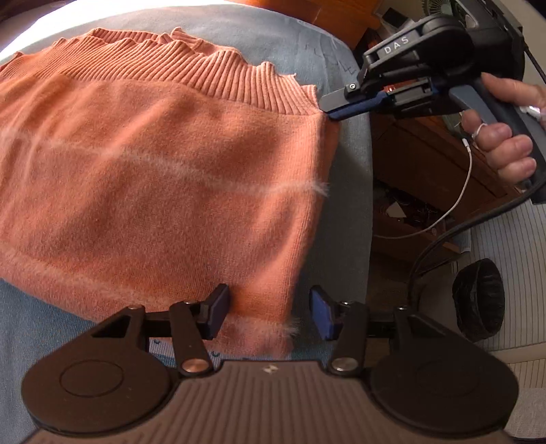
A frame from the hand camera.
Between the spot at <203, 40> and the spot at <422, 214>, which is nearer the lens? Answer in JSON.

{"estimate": "spot at <203, 40>"}

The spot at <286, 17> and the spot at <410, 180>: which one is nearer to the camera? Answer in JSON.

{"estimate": "spot at <286, 17>"}

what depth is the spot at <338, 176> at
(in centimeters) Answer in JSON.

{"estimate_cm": 23.5}

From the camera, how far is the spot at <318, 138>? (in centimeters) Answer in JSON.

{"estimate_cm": 19.4}

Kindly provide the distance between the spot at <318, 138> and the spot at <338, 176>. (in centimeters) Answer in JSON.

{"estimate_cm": 5.4}

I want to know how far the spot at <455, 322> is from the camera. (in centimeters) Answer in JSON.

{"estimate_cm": 62.2}

